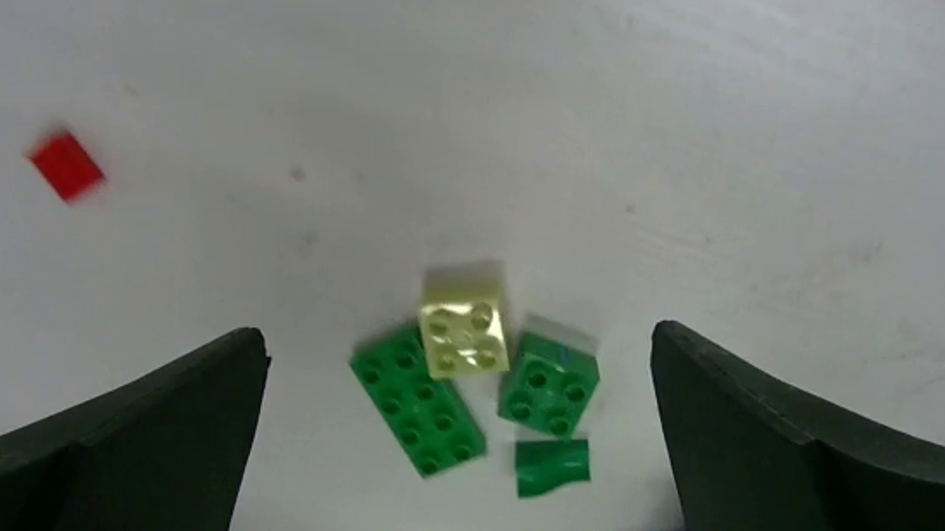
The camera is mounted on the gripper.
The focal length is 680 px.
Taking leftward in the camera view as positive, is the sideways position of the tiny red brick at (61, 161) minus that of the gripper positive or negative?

Positive

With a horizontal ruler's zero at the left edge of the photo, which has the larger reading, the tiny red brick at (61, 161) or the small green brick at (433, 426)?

The small green brick

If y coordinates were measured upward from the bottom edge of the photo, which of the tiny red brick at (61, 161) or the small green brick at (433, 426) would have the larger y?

The tiny red brick

